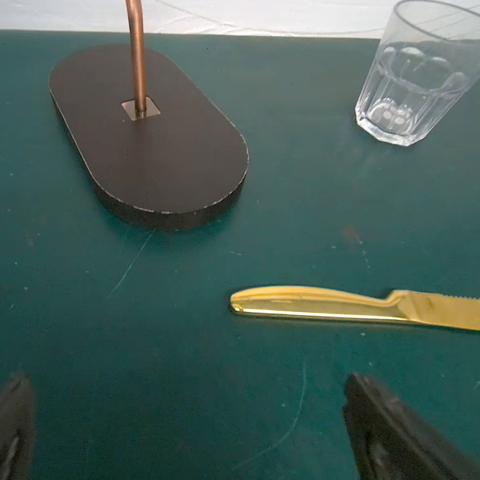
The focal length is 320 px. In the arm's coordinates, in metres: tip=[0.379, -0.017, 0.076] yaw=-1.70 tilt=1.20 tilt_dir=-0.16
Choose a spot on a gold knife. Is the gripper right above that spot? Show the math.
Gold knife: at (405, 312)
Going straight down, the gripper lands at: (183, 437)
Gap right in the image ≈ 0.128 m
Gap up in the image ≈ 0.059 m
Image right, in the arm's axes = (cos(yaw), sin(yaw)) = (cos(-1.70), sin(-1.70)) = (-0.129, -0.992)
Image up, in the arm's axes = (-sin(yaw), cos(yaw)) = (0.992, -0.129)
Move = gap right · image right + gap up · image up = 0.128 · (-0.129, -0.992) + 0.059 · (0.992, -0.129) = (0.042, -0.135) m
Goal = tip + move = (0.379, -0.017) + (0.042, -0.135) = (0.421, -0.152) m
Length of the move = √(0.042² + (-0.135)²) = 0.141 m
Lined up (within 0.02 m)? 0.141 ≥ 0.02, so no
